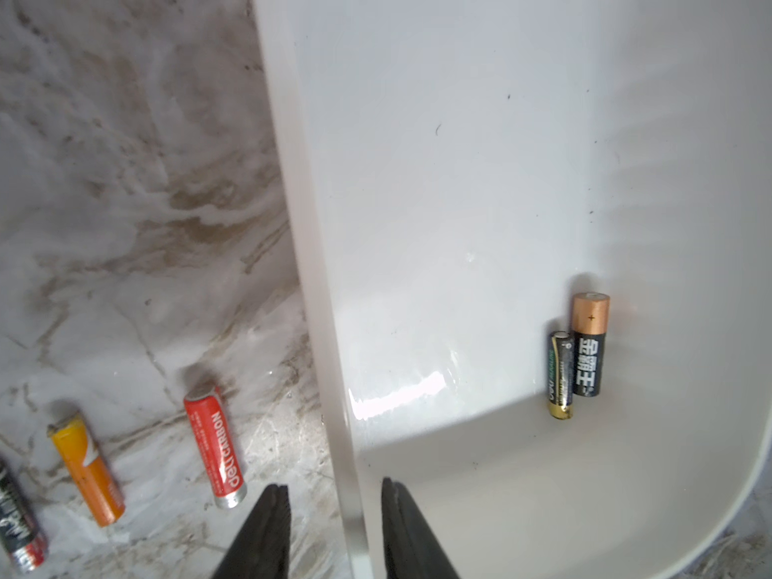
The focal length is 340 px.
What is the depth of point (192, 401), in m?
0.13
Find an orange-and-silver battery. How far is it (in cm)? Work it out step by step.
Position in the image: (72, 440)
Opposite edges: (62, 421), (114, 521)
Apparent span = √((114 - 62)² + (521 - 421)²) = 113 px
Real span ≈ 4.4 cm
Depth = focal length · real span / apparent span = 340 · 4.4 / 113 = 13.2 cm
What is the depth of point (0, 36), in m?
0.10
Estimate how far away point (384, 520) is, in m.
0.09
